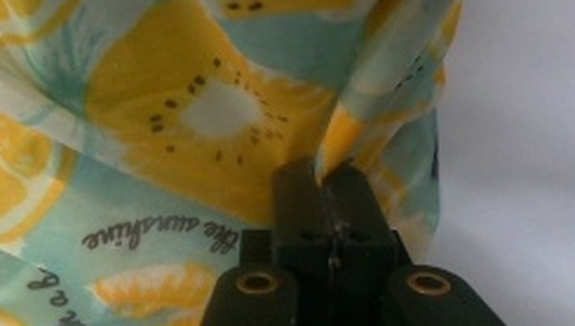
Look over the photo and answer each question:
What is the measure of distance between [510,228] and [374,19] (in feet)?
0.208

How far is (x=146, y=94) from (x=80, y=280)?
0.045 metres

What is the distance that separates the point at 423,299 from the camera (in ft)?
0.229

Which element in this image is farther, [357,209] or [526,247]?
[526,247]

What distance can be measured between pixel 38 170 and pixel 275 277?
0.067 meters

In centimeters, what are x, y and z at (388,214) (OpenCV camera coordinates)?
(2.2, 1.1, 11.2)

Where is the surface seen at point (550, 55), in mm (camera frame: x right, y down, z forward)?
(75, -31, 151)

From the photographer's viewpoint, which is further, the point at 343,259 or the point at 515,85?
the point at 515,85

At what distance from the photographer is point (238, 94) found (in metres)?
0.109

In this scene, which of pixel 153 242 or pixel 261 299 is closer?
pixel 261 299

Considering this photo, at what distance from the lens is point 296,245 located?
79 mm

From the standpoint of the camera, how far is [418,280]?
0.075 m

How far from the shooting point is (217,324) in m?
0.063

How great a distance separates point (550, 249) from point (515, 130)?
0.111 feet

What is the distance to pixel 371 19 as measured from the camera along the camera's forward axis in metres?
0.115

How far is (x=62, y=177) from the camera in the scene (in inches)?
4.36

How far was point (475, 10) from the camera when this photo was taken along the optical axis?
160mm
